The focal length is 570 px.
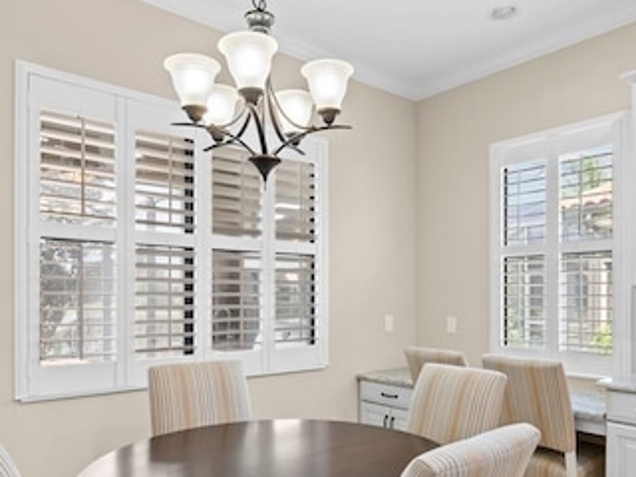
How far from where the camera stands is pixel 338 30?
12.0 feet

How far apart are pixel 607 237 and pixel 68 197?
2.93 metres

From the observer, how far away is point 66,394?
9.01 ft

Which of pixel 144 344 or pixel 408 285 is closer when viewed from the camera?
pixel 144 344

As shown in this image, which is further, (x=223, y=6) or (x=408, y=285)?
(x=408, y=285)

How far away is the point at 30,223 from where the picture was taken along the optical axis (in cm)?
271

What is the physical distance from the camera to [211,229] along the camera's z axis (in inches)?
131

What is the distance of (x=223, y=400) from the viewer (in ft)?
8.70

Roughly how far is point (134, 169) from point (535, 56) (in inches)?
103

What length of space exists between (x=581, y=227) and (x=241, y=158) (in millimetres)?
2102

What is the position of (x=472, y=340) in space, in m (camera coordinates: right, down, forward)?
(1.11, 0.74, 3.99)

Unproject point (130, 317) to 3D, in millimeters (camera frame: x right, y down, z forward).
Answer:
(-960, 411, 2954)

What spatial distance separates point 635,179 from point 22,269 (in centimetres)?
299

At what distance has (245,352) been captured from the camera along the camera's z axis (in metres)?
3.41

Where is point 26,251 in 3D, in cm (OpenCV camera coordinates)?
(-133, 7, 269)

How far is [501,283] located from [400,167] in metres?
1.22

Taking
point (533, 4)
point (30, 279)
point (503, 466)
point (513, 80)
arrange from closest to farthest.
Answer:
1. point (503, 466)
2. point (30, 279)
3. point (533, 4)
4. point (513, 80)

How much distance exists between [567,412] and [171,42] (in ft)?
9.31

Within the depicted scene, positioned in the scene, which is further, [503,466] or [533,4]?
[533,4]

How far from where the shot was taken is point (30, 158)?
2747mm

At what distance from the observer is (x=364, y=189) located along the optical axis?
13.8ft

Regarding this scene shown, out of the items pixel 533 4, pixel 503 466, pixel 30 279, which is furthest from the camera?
pixel 533 4

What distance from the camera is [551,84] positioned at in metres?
3.66
